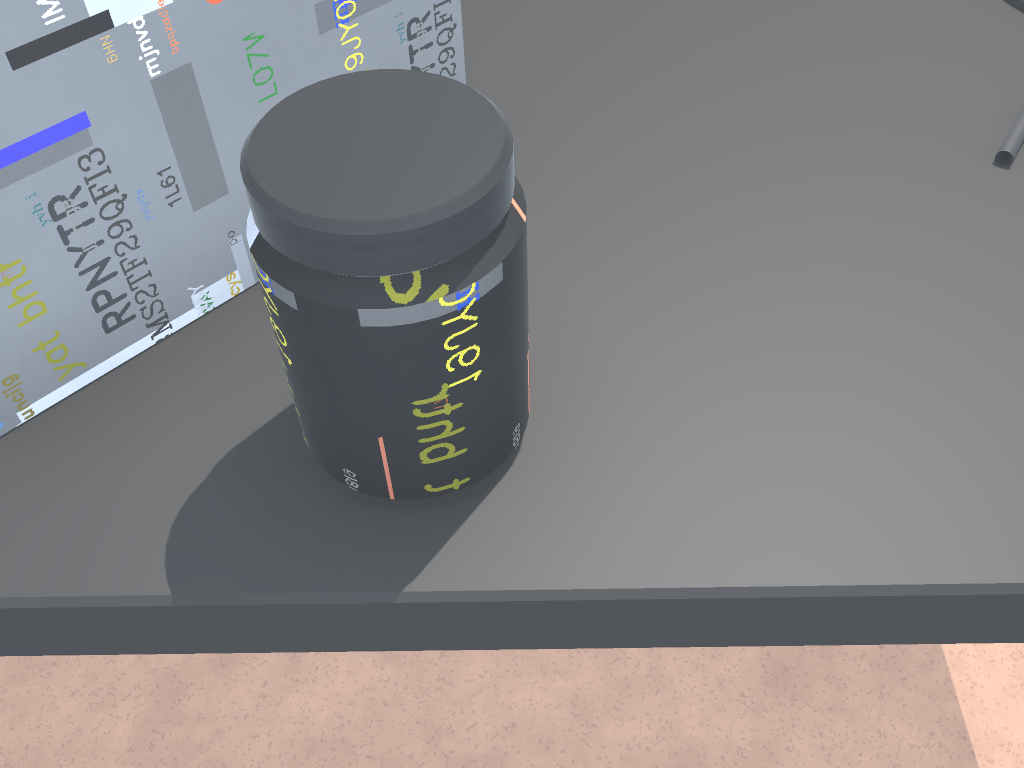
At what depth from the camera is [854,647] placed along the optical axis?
1.001 metres

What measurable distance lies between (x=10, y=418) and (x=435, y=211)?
15.9 centimetres

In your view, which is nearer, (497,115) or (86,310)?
(497,115)

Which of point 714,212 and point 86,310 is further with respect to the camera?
point 714,212

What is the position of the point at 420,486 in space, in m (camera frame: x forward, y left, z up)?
(0.261, 0.024, -0.026)

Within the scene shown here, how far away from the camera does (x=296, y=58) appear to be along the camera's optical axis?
0.293m

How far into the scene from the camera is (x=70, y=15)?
0.239 m

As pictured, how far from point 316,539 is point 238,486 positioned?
29mm

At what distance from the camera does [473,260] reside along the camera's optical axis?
21.8cm

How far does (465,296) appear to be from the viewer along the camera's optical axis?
0.218 m

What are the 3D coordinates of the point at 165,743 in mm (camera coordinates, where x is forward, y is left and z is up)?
(954, 326, -338)

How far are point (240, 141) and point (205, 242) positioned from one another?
0.033m

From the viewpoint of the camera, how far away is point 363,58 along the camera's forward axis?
1.020 ft

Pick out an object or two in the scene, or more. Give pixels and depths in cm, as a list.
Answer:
- jar [394, 276]: 21.2 cm

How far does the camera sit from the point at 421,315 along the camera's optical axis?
8.50 inches

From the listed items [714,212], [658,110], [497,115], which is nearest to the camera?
[497,115]

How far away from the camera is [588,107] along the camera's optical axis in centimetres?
39.1

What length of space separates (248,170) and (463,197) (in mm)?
47
